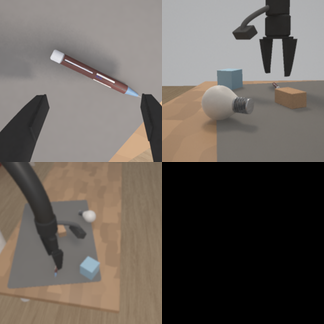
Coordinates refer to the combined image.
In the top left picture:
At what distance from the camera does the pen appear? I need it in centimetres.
15.7 cm
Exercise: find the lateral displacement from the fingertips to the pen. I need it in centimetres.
0.4 cm left
